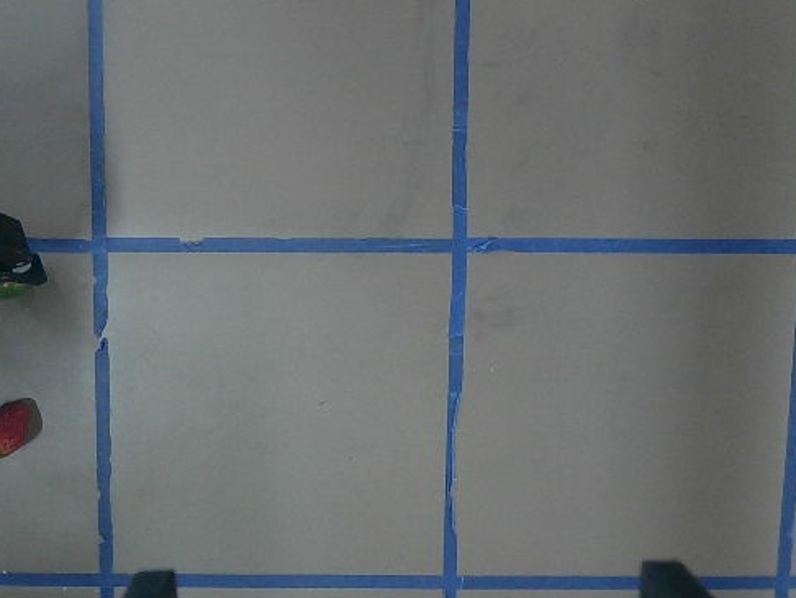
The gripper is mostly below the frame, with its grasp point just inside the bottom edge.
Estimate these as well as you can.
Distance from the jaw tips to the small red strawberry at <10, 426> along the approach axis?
approximately 339mm
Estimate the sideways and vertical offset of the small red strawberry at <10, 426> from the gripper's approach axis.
left: 239mm, down: 55mm
